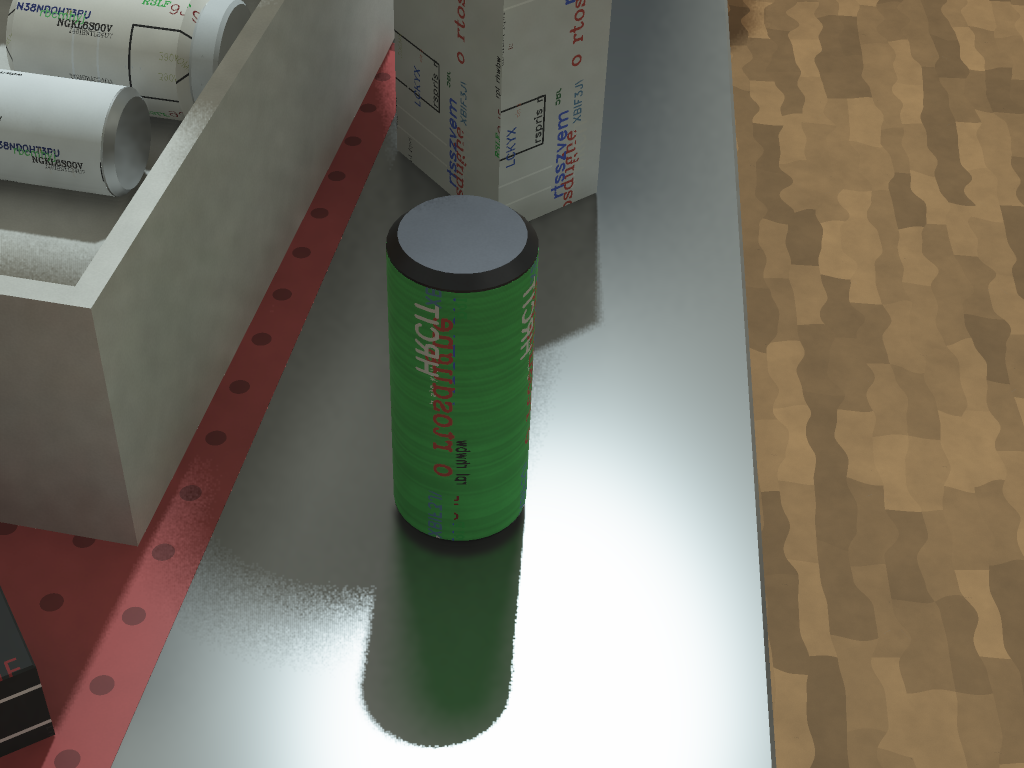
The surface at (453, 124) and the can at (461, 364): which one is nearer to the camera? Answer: The can at (461, 364).
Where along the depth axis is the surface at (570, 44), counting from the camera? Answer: Approx. 72.1 cm.
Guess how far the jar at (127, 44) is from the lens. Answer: Approx. 78.0 cm.
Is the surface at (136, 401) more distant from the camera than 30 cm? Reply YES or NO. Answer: YES.
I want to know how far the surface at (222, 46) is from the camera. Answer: Approx. 78.2 cm.
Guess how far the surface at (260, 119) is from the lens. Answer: Approx. 68.1 cm.
